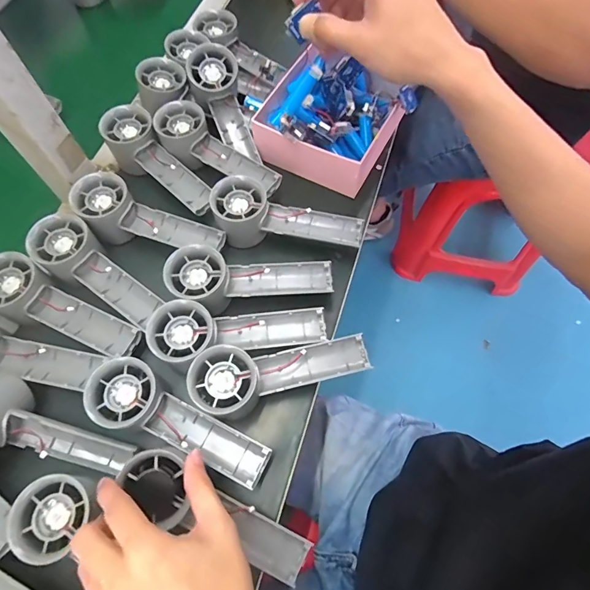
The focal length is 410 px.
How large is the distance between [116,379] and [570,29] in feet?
1.74

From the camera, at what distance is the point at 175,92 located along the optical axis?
47.5cm

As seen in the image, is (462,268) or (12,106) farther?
(462,268)

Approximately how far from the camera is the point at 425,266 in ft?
3.85

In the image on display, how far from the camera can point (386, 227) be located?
1.25 metres

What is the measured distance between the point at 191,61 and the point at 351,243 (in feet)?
0.91

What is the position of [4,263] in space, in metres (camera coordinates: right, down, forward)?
(-0.273, -0.030, 0.383)

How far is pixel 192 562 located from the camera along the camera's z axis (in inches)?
9.64

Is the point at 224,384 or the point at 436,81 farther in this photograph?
the point at 224,384

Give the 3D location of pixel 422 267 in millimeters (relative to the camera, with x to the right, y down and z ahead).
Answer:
(371, -79, 1181)

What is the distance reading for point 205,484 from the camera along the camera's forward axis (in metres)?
0.29

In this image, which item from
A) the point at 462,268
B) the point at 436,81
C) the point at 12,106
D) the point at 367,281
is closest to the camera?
the point at 436,81

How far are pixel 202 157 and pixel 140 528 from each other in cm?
36.7

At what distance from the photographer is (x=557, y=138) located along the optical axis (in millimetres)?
321

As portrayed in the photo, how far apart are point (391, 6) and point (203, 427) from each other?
0.36 meters

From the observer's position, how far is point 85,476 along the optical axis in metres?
0.34

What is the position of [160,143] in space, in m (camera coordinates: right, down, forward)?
(-0.154, -0.174, 0.467)

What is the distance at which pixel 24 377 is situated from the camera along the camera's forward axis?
0.36 meters

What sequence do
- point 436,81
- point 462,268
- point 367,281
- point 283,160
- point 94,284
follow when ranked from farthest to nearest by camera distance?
point 367,281 > point 462,268 > point 283,160 > point 94,284 > point 436,81

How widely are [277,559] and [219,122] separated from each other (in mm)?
452

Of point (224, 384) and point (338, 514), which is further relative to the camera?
point (338, 514)

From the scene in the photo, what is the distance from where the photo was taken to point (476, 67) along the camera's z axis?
29.9 centimetres

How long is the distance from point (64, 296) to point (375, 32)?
35.2 cm
